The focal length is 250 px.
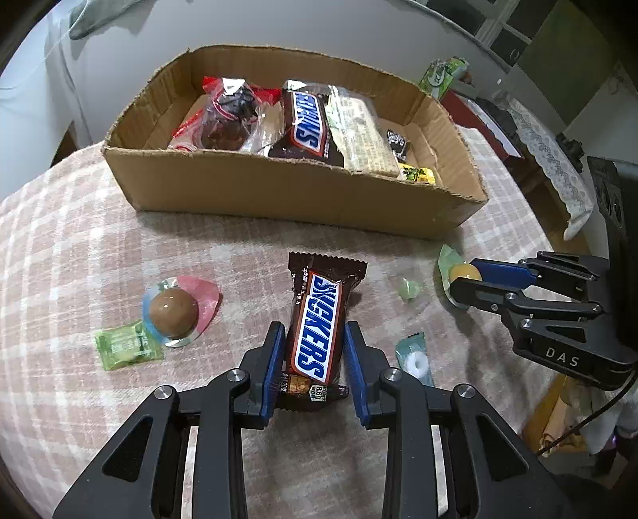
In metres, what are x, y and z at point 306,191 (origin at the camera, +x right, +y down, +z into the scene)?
(-0.004, -0.041, 0.131)

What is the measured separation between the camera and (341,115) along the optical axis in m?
0.168

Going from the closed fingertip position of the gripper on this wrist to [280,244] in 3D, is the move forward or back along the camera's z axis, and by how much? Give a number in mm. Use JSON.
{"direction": "forward", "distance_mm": 30}

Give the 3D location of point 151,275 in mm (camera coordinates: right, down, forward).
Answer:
(-104, 6, 132)

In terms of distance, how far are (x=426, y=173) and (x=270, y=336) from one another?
0.643 ft

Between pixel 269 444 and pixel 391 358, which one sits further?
pixel 391 358

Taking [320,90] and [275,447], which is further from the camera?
[320,90]

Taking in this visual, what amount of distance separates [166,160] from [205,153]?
0.075 ft

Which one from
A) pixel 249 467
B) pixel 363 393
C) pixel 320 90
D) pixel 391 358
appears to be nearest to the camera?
pixel 363 393

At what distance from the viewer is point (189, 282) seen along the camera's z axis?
0.447 feet

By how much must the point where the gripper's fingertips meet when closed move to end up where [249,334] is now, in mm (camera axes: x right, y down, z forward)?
(-37, 5, 4)

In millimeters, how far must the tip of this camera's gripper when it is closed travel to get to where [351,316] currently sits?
33

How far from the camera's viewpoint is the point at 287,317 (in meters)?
0.144

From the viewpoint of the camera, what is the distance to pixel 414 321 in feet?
0.526

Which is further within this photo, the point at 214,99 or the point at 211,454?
the point at 214,99

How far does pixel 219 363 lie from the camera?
123mm

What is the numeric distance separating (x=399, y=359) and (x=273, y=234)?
0.117m

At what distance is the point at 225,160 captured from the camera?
0.103 meters

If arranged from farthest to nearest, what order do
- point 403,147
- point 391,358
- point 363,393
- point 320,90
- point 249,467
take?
point 403,147
point 320,90
point 391,358
point 249,467
point 363,393

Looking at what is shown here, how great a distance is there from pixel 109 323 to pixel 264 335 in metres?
0.104

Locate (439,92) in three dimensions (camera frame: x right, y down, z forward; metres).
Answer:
(0.431, -0.593, 0.605)

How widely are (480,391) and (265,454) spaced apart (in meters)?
0.169

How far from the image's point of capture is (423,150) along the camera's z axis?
0.713 ft

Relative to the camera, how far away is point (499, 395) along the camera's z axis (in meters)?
0.148

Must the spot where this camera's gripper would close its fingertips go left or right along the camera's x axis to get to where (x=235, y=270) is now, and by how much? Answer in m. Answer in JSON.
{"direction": "left", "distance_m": 0.049}

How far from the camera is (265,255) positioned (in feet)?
0.510

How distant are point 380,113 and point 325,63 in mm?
88
